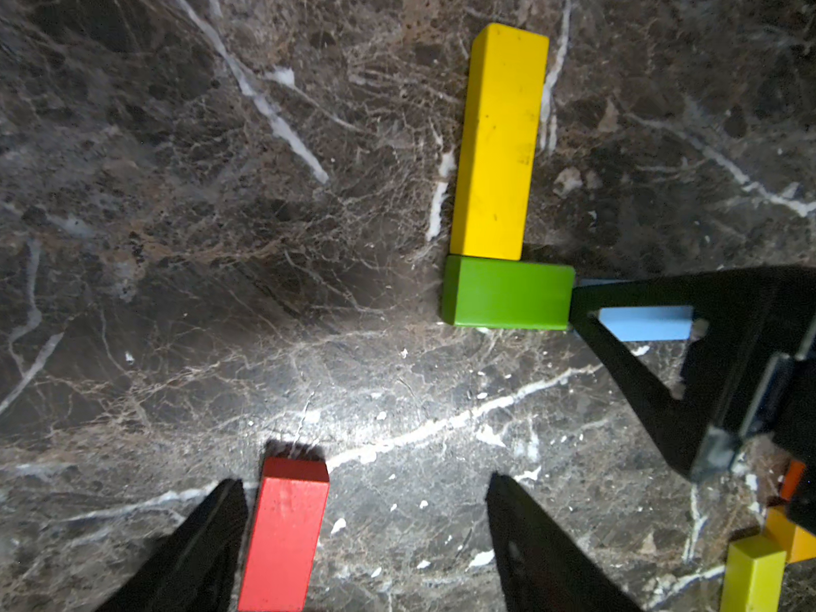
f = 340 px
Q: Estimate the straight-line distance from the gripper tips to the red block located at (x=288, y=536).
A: 82 mm
